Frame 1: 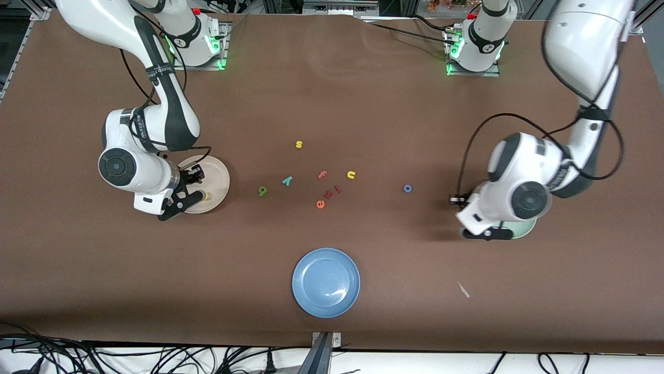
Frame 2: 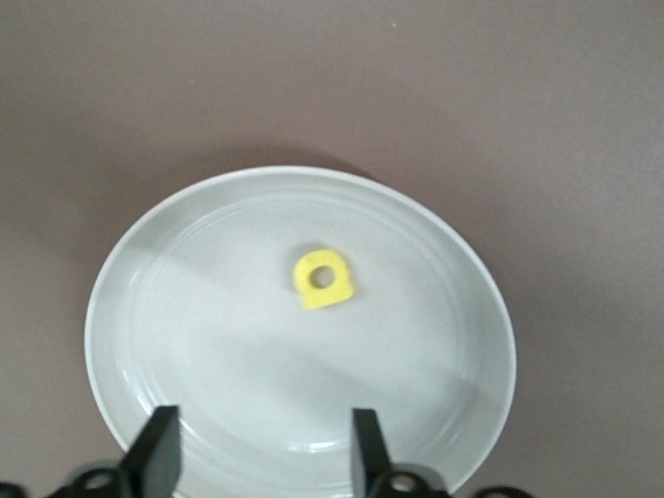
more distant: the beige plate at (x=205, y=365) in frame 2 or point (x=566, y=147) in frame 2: the beige plate at (x=205, y=365) in frame 2
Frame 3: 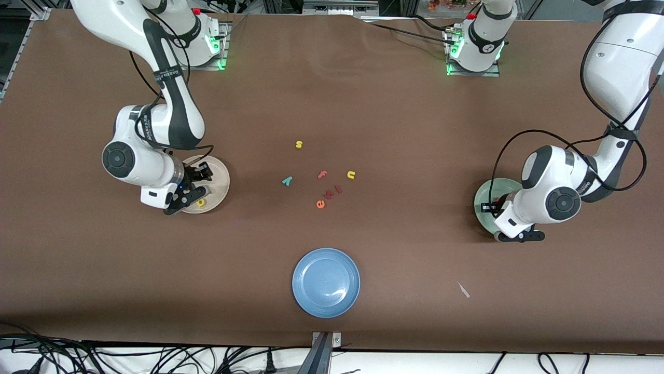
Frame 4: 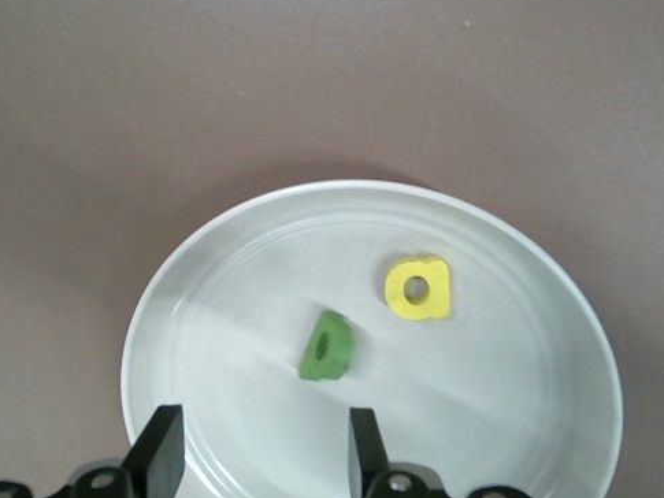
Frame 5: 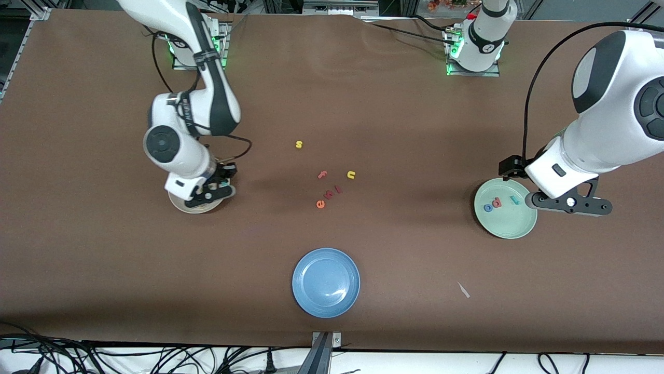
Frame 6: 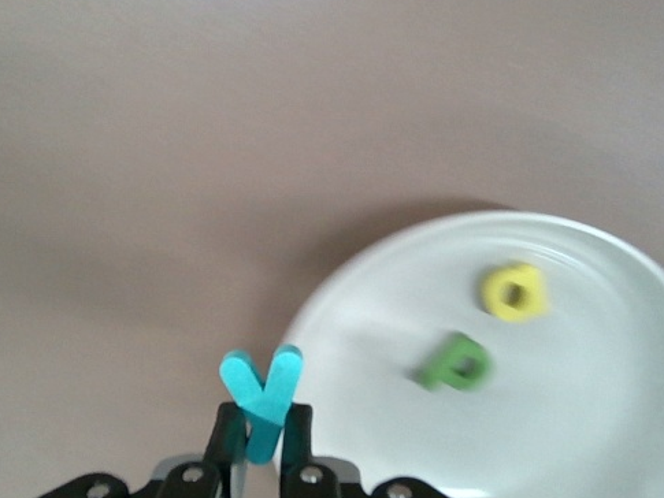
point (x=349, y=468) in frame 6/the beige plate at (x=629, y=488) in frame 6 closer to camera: point (x=349, y=468) in frame 6
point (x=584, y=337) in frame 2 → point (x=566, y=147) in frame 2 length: 9.3 centimeters
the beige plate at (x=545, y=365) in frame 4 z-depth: 21.4 centimeters
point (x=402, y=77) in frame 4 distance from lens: 20.1 centimeters
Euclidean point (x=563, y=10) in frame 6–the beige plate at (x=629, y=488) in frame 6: 22.9 centimeters
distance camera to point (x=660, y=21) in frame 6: 22.6 centimeters
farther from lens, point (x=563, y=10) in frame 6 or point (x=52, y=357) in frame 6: point (x=52, y=357) in frame 6
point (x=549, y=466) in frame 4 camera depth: 22.4 centimeters
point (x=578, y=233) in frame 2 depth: 24.3 centimeters
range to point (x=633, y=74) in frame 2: 21.9 centimeters
